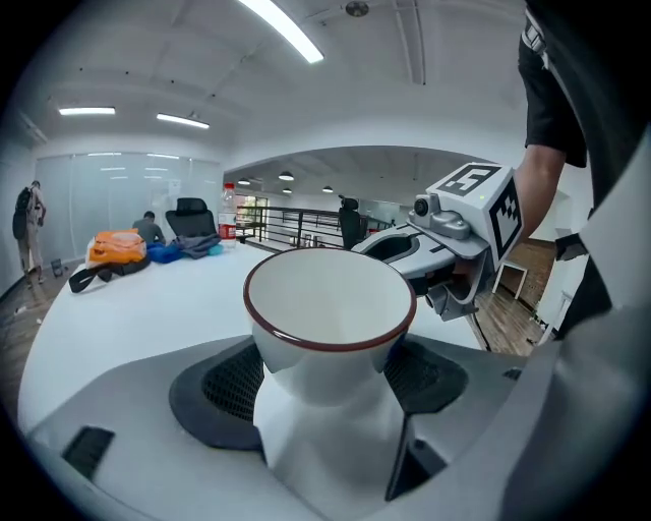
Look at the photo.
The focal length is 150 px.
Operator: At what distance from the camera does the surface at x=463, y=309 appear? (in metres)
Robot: 0.141 m
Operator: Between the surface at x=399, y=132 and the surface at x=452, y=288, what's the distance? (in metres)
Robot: 2.902 m
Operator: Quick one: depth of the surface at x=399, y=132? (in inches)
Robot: 74.6 in
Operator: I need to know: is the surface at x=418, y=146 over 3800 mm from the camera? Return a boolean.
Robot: false
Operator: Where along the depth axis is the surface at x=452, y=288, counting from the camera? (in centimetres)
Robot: 13.2 cm
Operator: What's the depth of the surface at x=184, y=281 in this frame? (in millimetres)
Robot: 251 mm
